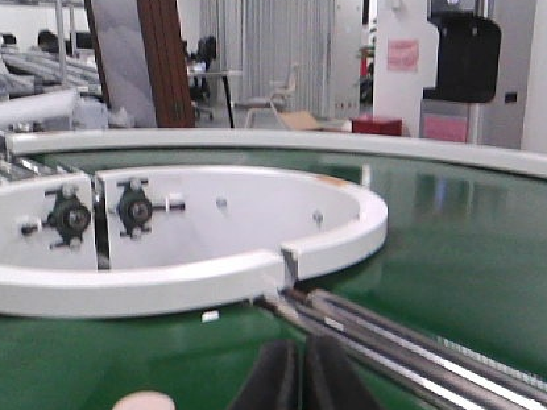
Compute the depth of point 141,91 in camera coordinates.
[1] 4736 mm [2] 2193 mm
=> 2
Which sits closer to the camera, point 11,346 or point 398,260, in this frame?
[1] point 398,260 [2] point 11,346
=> 2
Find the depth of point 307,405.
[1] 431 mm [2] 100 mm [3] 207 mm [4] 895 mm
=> 2
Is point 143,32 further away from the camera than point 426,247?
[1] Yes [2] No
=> 1
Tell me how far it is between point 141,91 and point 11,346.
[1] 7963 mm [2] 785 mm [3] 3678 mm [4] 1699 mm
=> 4
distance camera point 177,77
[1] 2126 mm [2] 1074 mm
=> 1
